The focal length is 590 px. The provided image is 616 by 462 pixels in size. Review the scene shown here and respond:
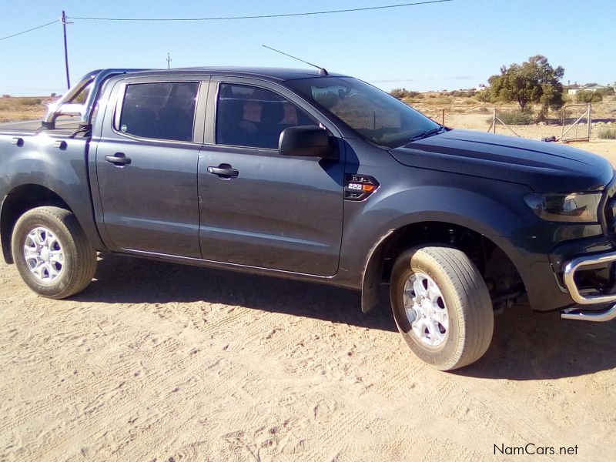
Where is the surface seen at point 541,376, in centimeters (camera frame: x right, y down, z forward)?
(147, 91, 368)

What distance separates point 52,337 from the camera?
14.3 ft

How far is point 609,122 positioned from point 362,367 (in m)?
27.7

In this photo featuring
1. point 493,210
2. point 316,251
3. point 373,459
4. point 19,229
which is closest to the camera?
point 373,459

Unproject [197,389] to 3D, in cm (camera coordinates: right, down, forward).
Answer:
(-68, 97, 359)

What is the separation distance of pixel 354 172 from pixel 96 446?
2.21 m

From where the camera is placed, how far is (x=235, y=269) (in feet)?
14.6

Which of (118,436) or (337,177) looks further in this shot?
(337,177)

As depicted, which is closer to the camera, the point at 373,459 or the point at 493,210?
the point at 373,459

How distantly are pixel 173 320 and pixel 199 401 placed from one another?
4.23ft

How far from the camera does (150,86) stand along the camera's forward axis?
4727 mm

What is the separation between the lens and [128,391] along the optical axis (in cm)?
358

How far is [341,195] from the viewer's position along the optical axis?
3.90 m

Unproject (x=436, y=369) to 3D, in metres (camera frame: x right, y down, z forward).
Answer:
(0.83, 0.89, 3.80)

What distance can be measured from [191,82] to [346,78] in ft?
4.40

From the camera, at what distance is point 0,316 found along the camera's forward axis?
477 centimetres

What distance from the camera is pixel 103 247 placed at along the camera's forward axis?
16.2ft

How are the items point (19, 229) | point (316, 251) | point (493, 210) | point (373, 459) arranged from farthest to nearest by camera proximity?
1. point (19, 229)
2. point (316, 251)
3. point (493, 210)
4. point (373, 459)

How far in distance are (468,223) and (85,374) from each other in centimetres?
261

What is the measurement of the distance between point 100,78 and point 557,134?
19814 mm

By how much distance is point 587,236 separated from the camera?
3.51 metres

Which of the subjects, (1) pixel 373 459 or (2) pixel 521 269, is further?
(2) pixel 521 269

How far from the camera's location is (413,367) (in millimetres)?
3844
